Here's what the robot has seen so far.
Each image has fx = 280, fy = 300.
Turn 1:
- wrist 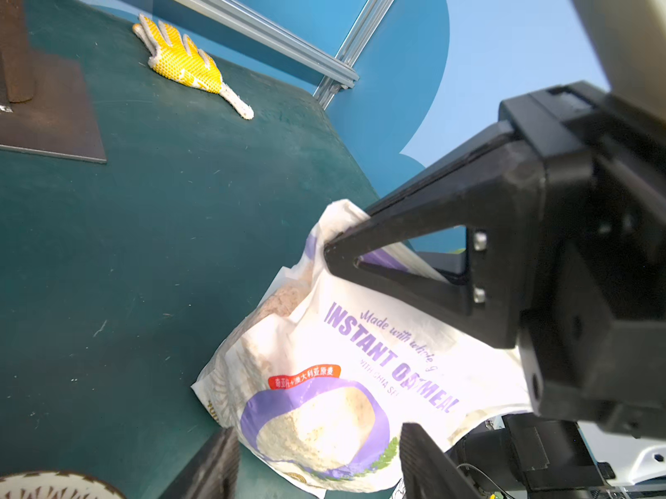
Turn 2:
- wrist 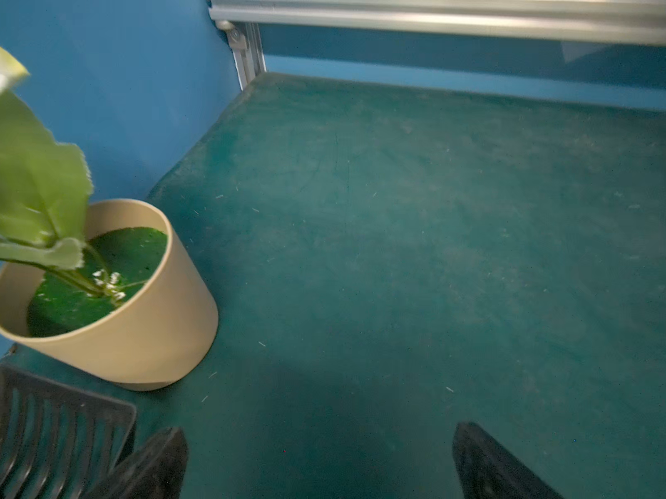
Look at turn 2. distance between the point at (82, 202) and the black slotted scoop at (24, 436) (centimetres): 12.8
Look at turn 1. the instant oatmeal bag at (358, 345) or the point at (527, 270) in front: point at (527, 270)
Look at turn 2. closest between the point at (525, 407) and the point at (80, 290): point at (80, 290)
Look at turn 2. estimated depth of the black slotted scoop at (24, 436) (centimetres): 13.8
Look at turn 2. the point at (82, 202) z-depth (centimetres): 12.0
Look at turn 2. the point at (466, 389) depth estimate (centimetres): 16.3
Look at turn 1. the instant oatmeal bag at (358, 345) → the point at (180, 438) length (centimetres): 16.0
